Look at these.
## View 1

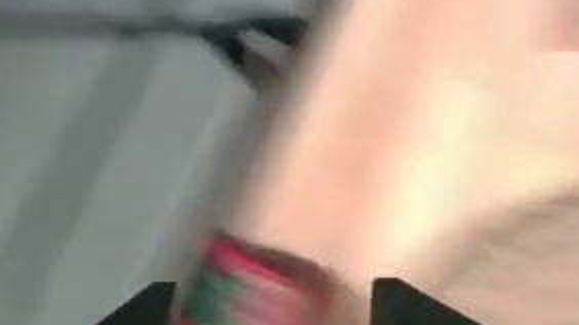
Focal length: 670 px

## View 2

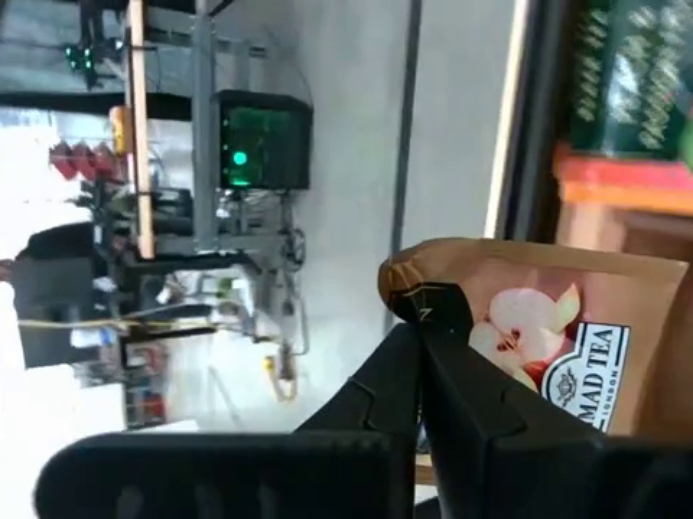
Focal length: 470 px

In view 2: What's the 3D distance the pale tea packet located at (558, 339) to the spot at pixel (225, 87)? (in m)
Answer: 3.09m
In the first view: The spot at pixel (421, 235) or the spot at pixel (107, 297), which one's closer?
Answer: The spot at pixel (421, 235)
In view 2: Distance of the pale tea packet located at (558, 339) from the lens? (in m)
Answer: 0.10m
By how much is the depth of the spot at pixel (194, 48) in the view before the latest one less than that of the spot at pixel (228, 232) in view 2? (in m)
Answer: 0.73m
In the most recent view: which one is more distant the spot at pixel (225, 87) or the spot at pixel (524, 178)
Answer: The spot at pixel (225, 87)
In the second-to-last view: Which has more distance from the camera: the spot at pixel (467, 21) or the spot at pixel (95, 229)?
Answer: The spot at pixel (95, 229)
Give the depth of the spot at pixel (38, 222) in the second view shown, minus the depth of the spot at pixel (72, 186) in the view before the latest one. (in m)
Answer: 1.17m
